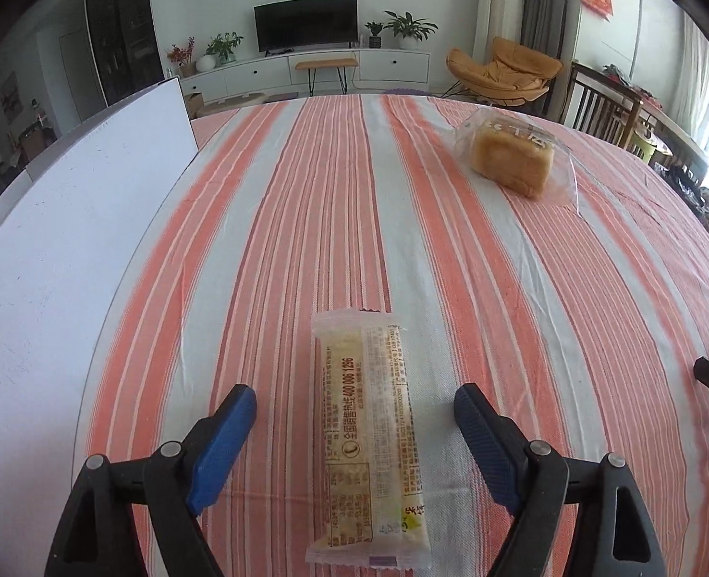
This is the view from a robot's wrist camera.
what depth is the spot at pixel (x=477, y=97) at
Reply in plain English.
The depth of the spot at pixel (x=477, y=97) is 152.7 cm.
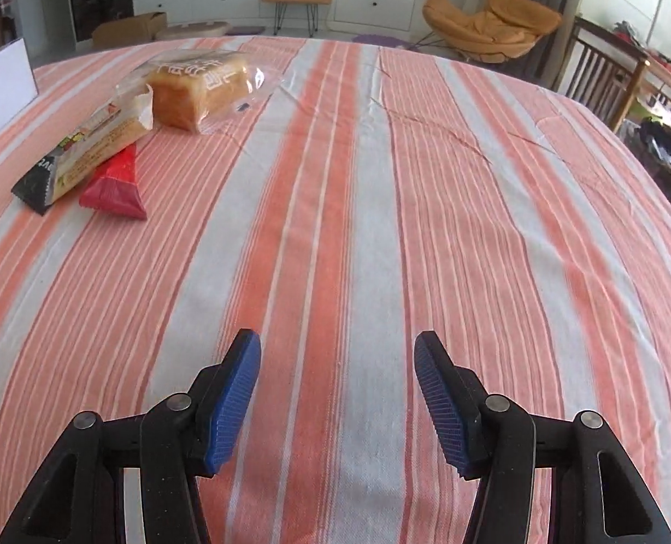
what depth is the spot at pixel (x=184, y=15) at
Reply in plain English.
The depth of the spot at pixel (x=184, y=15) is 194.3 cm.
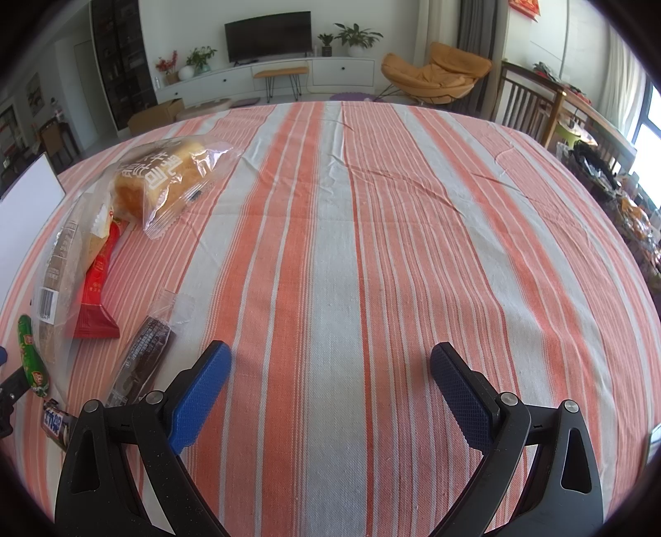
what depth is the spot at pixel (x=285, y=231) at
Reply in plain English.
The depth of the spot at pixel (x=285, y=231) is 16.1 cm.
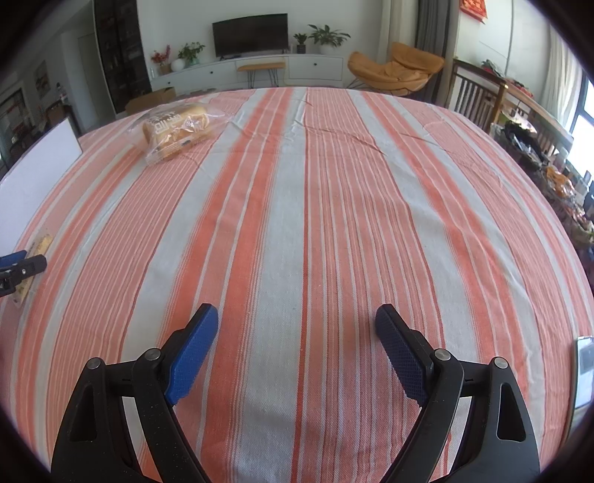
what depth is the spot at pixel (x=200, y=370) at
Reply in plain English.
The depth of the spot at pixel (x=200, y=370) is 9.7 cm.
